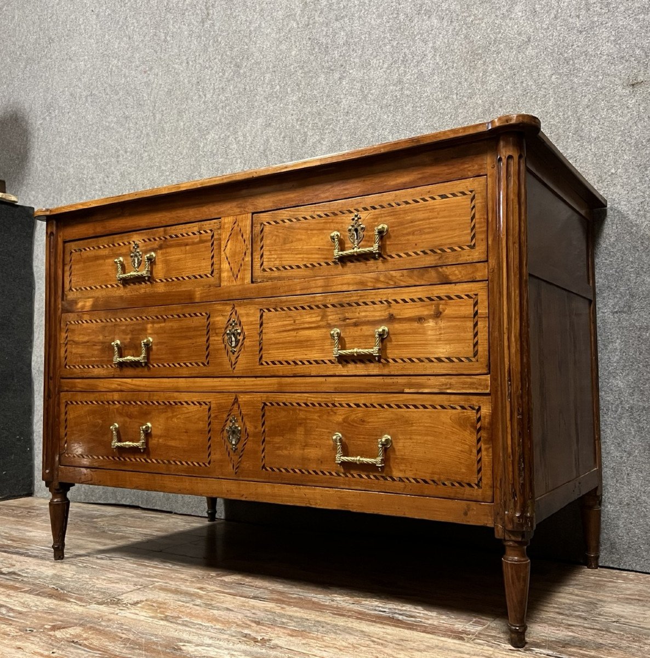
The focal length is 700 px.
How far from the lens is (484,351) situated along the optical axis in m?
1.16

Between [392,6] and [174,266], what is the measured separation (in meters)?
1.01

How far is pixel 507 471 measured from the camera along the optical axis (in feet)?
3.66

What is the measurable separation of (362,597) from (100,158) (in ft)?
6.16

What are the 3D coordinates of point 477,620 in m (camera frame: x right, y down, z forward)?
(0.26, 0.51, 1.22)

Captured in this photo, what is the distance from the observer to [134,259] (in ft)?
5.18

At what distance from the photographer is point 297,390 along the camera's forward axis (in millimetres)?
1345

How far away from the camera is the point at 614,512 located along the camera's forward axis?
1583 millimetres

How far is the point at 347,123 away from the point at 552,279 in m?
0.92

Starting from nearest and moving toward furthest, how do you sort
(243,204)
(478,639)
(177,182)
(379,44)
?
(478,639)
(243,204)
(379,44)
(177,182)

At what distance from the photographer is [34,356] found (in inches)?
105

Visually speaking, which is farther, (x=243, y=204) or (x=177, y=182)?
(x=177, y=182)

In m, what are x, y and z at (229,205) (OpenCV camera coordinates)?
(-0.20, -0.26, 1.47)

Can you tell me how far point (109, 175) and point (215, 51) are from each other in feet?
1.96

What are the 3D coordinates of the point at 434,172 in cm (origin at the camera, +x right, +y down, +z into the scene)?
(19, -27, 122)

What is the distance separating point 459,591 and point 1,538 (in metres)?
1.24

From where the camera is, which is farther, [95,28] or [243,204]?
[95,28]

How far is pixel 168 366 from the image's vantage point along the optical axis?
59.5 inches

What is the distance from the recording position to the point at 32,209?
8.93 feet

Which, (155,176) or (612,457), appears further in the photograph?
(155,176)

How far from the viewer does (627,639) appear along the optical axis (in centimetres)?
114

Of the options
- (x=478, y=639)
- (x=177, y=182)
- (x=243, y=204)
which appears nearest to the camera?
(x=478, y=639)

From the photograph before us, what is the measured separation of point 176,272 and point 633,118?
3.54ft
